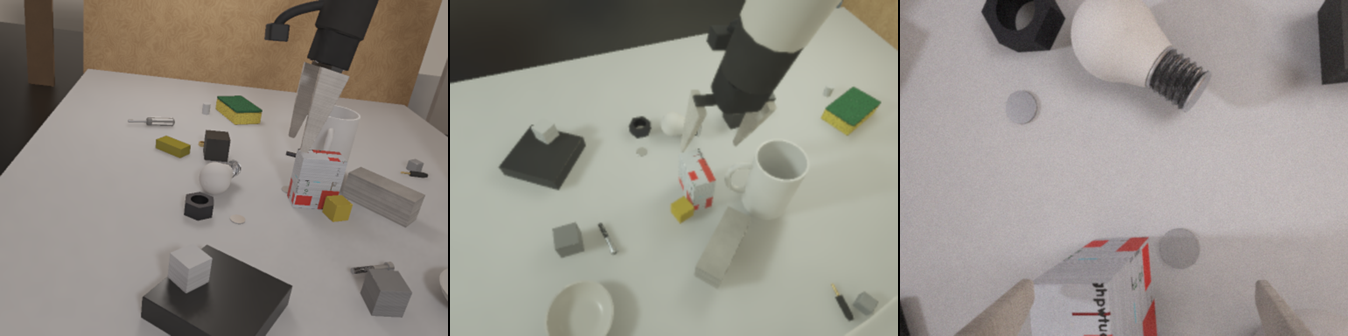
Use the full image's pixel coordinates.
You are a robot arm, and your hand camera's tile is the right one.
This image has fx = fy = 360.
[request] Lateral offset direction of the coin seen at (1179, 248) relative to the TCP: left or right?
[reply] Right.
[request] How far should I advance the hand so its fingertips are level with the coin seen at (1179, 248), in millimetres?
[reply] About 76 mm.
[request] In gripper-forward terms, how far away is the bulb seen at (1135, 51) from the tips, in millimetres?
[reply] About 61 mm.
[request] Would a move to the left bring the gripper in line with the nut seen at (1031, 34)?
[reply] Yes.
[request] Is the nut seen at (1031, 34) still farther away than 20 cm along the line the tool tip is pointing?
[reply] No.
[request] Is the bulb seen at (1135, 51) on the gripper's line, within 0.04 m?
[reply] No.
